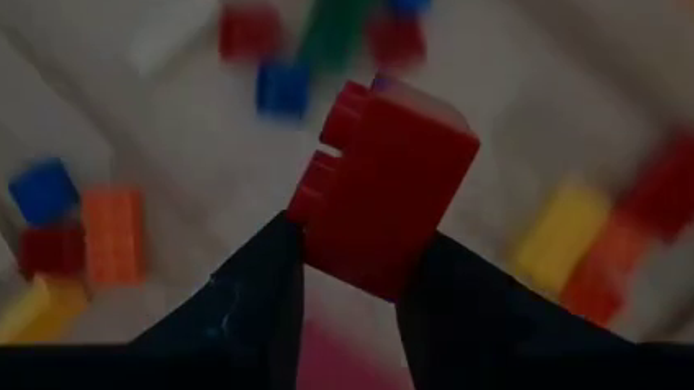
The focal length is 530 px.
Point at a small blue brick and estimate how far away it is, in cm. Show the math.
Position in the image: (43, 189)
Opposite edges: (29, 165), (59, 220)
Size in pixels = sqrt((59 - 29)^2 + (220 - 165)^2) = 63 px
Actual size ≈ 4.1 cm
Distance from the camera = focal length * actual size / size in pixels = 530 * 4.1 / 63 = 34.5 cm
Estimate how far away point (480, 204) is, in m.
0.345
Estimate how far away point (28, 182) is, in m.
0.344
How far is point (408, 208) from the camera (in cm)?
9.0
